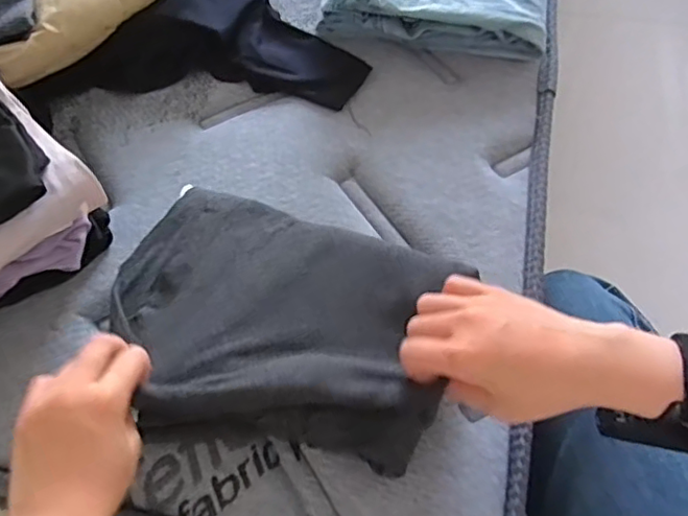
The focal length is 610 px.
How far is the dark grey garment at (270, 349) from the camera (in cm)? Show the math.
Edge pixels: (109, 294), (444, 387)
Physical size ≈ 25.8 cm
Size in the image = √((444 - 109)² + (387 - 294)²) = 348 px
Depth = focal length × physical size / size in the image = 610 × 25.8 / 348 = 45.2 cm
